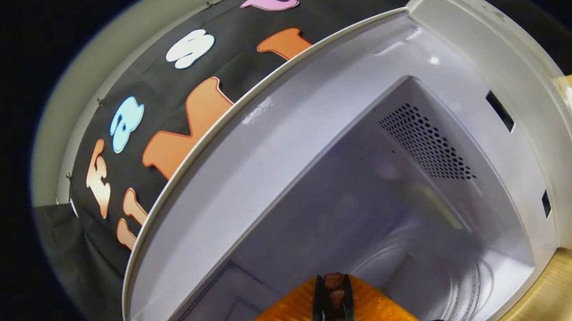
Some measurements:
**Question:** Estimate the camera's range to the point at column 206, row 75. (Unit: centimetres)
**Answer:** It's about 57.5 cm away.

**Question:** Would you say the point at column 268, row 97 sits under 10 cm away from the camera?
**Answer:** Yes

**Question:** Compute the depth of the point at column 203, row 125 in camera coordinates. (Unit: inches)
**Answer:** Roughly 21.7 in.

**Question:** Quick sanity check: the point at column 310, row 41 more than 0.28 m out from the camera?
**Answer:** Yes

